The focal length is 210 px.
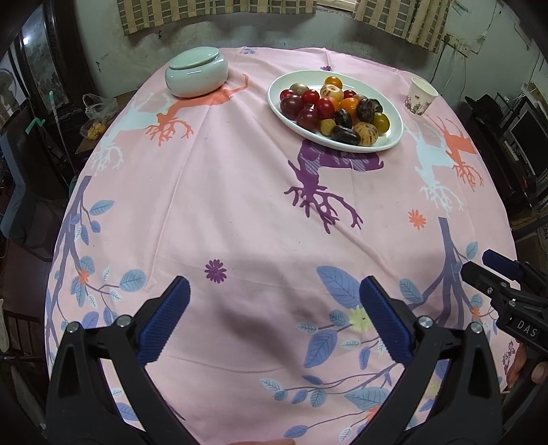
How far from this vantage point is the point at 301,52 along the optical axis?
474 millimetres

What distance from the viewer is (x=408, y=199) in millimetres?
278

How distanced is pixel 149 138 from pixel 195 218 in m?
0.196

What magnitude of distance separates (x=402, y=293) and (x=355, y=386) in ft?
0.418

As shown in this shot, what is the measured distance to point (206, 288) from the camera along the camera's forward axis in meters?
0.215

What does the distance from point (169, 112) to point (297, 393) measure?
491 mm

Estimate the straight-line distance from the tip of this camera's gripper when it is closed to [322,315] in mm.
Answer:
119

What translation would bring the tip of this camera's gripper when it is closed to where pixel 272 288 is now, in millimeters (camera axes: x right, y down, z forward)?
(-1, 42, 90)

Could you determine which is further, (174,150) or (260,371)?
(174,150)

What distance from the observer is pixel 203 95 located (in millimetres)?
371

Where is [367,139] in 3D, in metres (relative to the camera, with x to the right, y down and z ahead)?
(0.143, -0.120, 0.284)

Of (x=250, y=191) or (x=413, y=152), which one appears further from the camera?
(x=413, y=152)

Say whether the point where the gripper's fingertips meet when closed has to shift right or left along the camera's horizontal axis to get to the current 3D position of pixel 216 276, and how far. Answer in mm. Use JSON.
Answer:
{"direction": "left", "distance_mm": 64}

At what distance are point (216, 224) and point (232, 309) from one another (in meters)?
0.103

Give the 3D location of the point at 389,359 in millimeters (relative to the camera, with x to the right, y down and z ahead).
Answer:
(138, 169, 181)

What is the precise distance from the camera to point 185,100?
14.29 inches

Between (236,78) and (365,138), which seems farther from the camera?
(236,78)

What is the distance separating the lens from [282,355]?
187mm

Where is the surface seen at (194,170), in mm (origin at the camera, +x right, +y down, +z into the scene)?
(-113, -67, 279)

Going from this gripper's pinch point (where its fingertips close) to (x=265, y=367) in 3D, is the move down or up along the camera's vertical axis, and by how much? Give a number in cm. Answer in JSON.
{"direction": "down", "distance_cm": 12.2}

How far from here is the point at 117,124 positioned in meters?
0.316

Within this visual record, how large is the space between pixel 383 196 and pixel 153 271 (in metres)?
0.323

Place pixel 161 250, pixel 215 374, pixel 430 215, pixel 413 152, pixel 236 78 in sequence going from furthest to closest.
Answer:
pixel 236 78, pixel 413 152, pixel 430 215, pixel 161 250, pixel 215 374

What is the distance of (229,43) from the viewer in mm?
767

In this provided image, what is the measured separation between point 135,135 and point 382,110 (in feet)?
1.574

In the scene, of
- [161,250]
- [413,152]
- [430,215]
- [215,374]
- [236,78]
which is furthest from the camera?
[236,78]

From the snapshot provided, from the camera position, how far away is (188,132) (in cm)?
31.1
